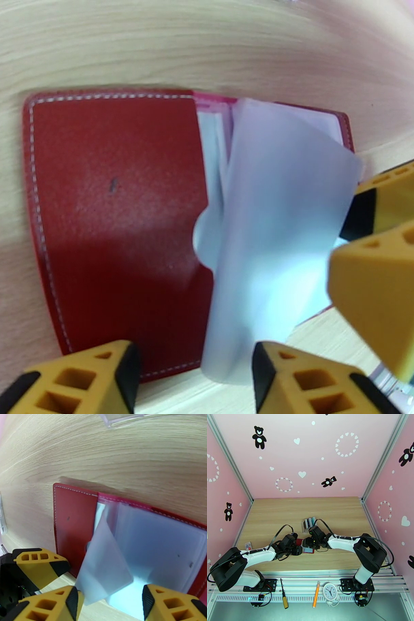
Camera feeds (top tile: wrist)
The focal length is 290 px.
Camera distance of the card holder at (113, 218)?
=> Estimated at 8.6 cm.
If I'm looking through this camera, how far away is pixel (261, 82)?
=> Approximately 12.1 cm.
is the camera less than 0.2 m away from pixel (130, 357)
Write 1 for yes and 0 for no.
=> 1
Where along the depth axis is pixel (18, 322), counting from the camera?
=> 7.3 cm, roughly.
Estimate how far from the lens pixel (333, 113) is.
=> About 14.1 cm from the camera.
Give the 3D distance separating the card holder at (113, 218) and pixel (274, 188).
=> The distance is about 5.3 cm.
